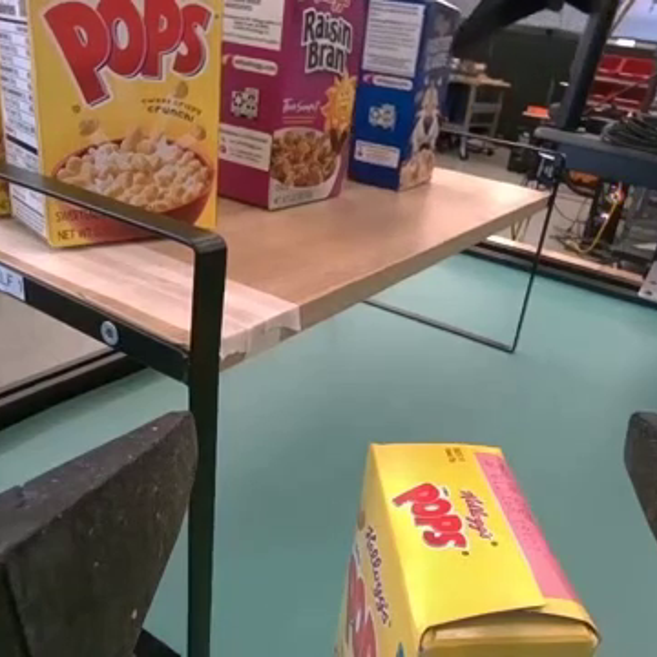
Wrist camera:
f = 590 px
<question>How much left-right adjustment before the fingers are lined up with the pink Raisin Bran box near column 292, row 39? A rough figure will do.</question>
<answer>It comes to 4 centimetres to the left.</answer>
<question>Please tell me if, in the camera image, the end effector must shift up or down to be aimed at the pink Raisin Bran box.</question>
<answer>I'd say up.</answer>
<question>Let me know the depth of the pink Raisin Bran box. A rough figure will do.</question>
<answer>The pink Raisin Bran box sits about 28 centimetres away.</answer>
